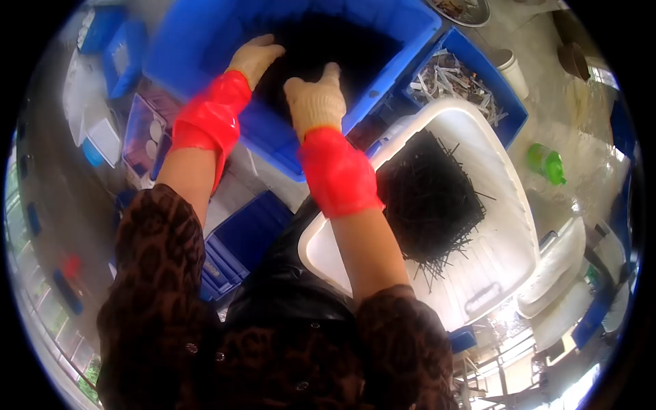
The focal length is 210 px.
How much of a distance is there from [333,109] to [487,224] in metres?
0.85

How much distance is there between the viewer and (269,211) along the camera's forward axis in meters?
1.00

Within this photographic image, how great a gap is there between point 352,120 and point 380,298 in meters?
0.26

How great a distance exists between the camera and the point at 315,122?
247mm

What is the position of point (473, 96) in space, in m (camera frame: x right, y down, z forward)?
(0.678, -0.529, 0.662)

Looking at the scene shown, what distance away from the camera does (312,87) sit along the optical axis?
0.26m

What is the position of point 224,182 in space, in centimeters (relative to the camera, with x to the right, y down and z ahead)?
(-62.1, -18.8, 120.9)

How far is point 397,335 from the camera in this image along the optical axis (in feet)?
0.58

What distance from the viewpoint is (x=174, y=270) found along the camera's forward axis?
162mm

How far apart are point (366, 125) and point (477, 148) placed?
0.59 meters

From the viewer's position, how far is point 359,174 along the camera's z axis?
0.25m

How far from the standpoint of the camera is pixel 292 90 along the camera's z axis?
0.26 meters

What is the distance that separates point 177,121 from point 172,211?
163mm

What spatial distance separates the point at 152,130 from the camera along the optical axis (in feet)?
3.25

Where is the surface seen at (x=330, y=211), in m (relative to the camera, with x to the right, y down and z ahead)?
(0.009, -0.001, 0.275)

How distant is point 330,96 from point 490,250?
841 mm

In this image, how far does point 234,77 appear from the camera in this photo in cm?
26.6
